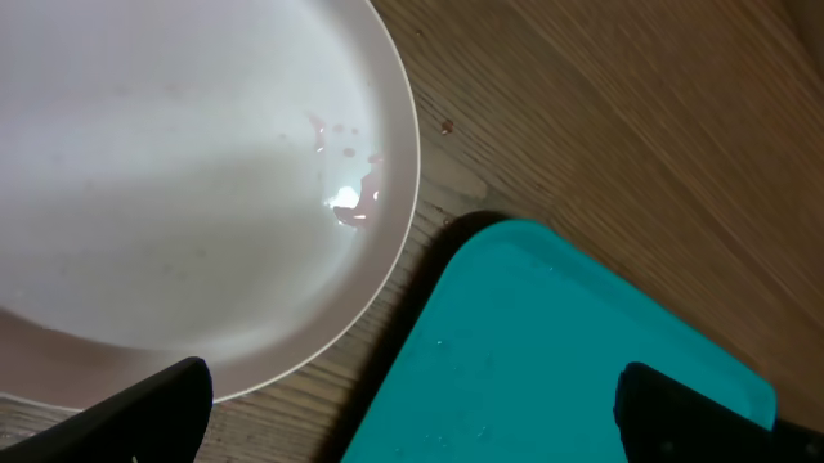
You point straight at the plate seen at x=210, y=156 after moving 8.3 cm left and 2.5 cm up.
Projected onto the approach axis, the distance from the fingertips to the turquoise tray seen at x=536, y=326 comes to 14.2 cm.
To line the gripper up with the turquoise tray seen at x=536, y=326, it needs to move 7.8 cm right.
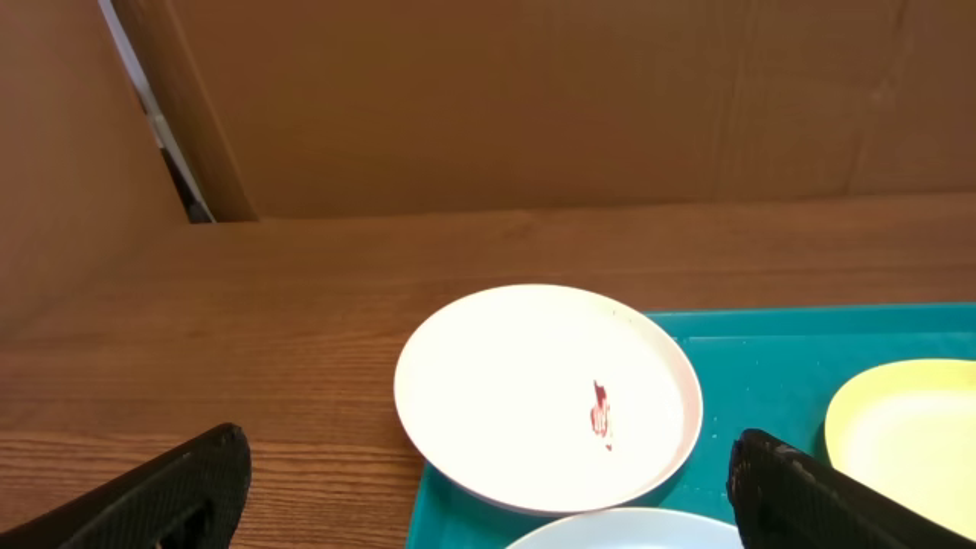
Projected onto the approach axis, the distance from the fingertips to the turquoise tray seen at x=773, y=357 comes to 21.3 cm.
To line the gripper up with the turquoise tray seen at x=773, y=357, it needs to move 19.7 cm right.
